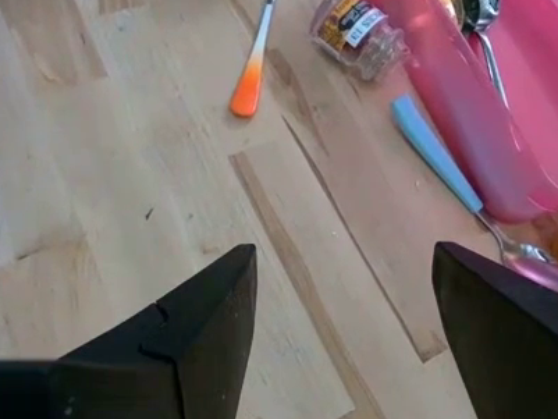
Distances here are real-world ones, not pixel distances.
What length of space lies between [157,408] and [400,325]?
21.3cm

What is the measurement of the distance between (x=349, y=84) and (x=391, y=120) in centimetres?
3.8

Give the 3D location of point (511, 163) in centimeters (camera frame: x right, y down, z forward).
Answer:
(13.0, -2.6, 24.3)

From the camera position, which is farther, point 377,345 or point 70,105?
point 70,105

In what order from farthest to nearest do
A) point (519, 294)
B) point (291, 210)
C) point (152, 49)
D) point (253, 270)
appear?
point (152, 49)
point (291, 210)
point (253, 270)
point (519, 294)

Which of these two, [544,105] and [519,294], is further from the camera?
[544,105]

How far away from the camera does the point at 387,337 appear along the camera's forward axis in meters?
0.24

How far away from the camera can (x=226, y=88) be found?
0.958ft

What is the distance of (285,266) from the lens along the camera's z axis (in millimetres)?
254

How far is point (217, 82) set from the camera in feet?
0.96

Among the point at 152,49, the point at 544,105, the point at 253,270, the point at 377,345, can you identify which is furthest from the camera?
the point at 544,105

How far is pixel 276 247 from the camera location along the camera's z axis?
257mm

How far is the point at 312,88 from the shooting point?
11.80 inches

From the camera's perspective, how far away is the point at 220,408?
0.08m

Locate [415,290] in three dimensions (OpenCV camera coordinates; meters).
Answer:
(0.078, 0.046, 0.257)

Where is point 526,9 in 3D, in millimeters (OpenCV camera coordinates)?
(207, -168, 356)

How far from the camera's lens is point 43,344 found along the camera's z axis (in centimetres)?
22.7

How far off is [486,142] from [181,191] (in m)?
0.18

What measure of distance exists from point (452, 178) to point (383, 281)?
0.266 ft

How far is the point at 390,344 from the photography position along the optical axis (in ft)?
0.80

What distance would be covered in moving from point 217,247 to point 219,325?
0.587 ft

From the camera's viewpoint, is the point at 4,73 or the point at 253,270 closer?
the point at 253,270
